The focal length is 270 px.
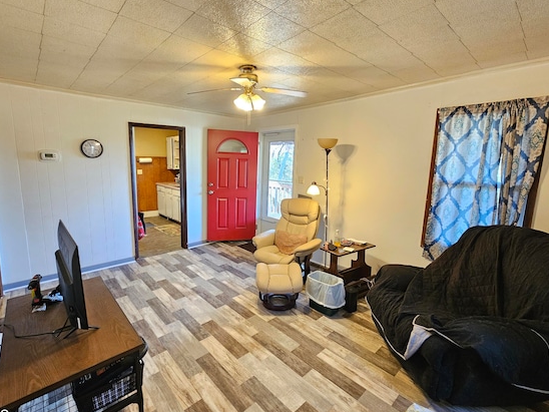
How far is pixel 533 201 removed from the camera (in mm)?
2184

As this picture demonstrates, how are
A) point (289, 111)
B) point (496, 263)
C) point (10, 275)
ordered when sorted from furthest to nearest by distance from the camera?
point (289, 111) > point (10, 275) > point (496, 263)

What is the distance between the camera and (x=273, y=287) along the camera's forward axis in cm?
261

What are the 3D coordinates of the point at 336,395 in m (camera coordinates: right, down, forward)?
(0.39, 1.21, 1.77)

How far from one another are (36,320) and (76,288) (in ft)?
1.92

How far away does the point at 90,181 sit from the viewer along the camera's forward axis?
337cm

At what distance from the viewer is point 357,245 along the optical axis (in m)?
3.16

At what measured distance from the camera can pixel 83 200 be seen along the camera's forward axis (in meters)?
3.35

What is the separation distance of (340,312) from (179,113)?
352 cm

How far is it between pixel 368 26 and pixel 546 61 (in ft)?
5.19

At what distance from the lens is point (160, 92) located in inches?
125

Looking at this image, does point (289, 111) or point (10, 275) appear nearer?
point (10, 275)

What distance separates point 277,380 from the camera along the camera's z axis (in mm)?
1870

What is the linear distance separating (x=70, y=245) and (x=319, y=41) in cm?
195

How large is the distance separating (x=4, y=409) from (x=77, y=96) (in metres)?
3.27

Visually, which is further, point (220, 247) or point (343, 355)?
point (220, 247)

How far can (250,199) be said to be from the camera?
486 centimetres

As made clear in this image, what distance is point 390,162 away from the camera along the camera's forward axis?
3.04 metres

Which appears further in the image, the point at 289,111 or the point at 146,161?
the point at 146,161

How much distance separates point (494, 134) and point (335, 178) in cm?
173

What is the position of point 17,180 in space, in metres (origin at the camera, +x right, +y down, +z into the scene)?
(-2.86, -0.29, 2.90)

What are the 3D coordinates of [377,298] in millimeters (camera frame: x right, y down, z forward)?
(849, 760, 2265)

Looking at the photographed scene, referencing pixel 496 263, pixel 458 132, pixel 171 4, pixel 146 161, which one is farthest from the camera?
pixel 146 161
